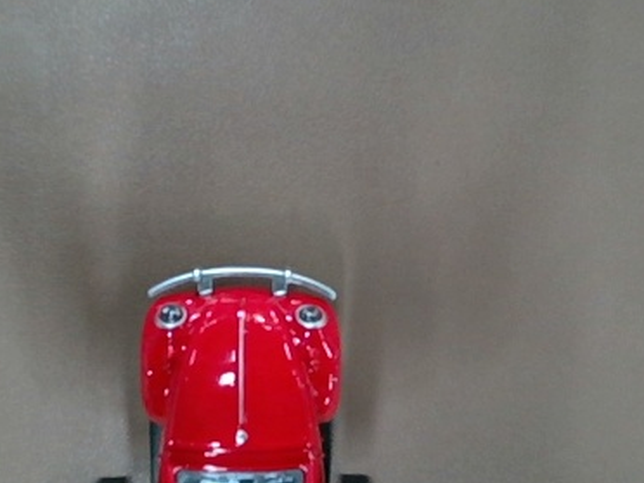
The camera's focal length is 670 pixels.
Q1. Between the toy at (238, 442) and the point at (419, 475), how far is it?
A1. 63 millimeters

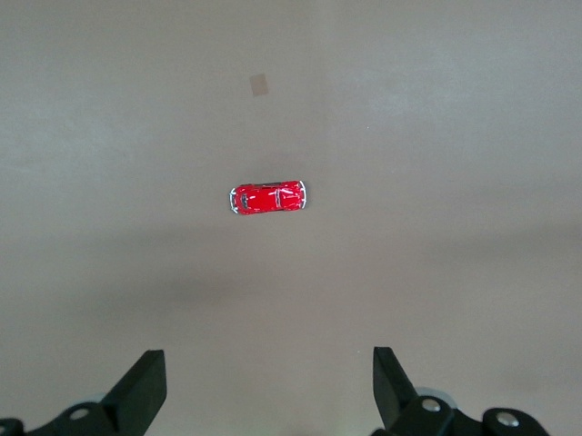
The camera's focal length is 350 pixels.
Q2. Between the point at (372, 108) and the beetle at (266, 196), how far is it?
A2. 210 millimeters

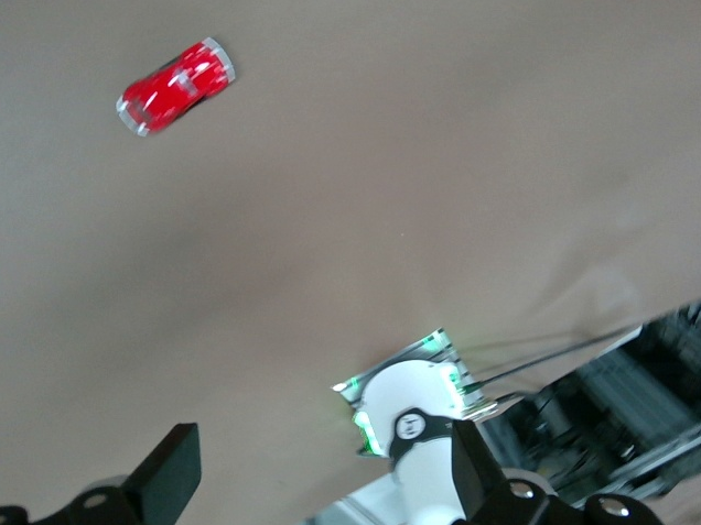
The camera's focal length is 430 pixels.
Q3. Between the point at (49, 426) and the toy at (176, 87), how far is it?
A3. 510 millimeters

